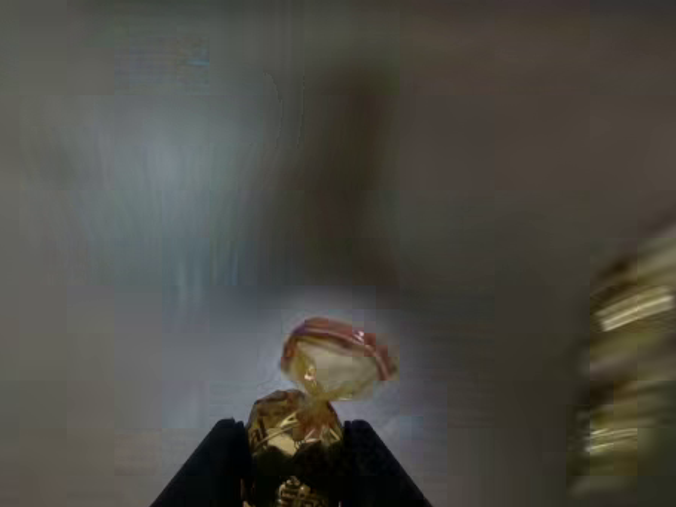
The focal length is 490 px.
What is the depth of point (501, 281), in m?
0.16
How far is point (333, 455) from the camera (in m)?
0.08
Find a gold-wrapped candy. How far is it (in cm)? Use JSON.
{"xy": [336, 362], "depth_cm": 8.3}
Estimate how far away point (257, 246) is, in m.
0.16
